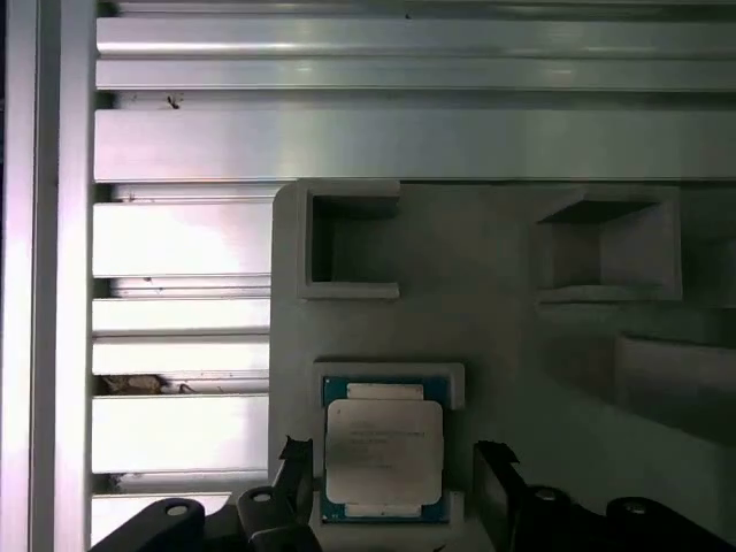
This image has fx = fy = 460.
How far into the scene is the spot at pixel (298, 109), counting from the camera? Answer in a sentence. From the lens, the spot at pixel (298, 109) is about 7.5 inches away.
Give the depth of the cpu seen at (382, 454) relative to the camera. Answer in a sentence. The range from the camera to the cpu seen at (382, 454) is 6.5 inches.
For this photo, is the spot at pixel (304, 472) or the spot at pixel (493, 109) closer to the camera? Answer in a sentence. For the spot at pixel (304, 472) versus the spot at pixel (493, 109), closer to the camera is the spot at pixel (304, 472).
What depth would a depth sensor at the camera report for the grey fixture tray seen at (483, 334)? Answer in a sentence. From the lens, the grey fixture tray seen at (483, 334) is about 7.2 inches away.
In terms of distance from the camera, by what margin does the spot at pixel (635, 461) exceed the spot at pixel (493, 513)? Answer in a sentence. The difference in camera distance, the spot at pixel (635, 461) minus the spot at pixel (493, 513), is 2.3 inches.
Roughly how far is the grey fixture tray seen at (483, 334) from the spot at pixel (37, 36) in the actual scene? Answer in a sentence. From the grey fixture tray seen at (483, 334) to the spot at pixel (37, 36) it is 8.8 inches.
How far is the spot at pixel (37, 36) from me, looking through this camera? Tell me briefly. The depth of the spot at pixel (37, 36) is 7.5 inches.
